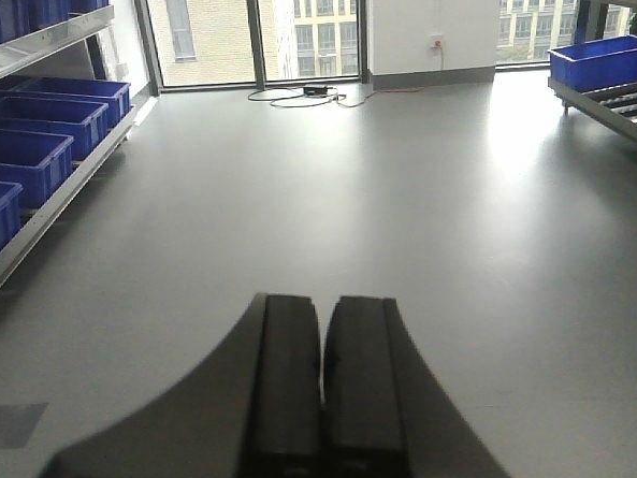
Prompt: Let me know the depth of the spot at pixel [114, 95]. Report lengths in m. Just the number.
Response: 2.545

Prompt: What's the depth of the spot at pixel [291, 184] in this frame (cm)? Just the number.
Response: 236.0

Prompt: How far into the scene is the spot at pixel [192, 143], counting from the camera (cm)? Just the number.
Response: 290.9

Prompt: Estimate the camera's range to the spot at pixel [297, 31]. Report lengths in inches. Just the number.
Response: 147.7

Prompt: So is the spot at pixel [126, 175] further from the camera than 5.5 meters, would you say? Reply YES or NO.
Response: NO

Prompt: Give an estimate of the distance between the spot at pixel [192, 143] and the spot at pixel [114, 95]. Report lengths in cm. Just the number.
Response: 49.9

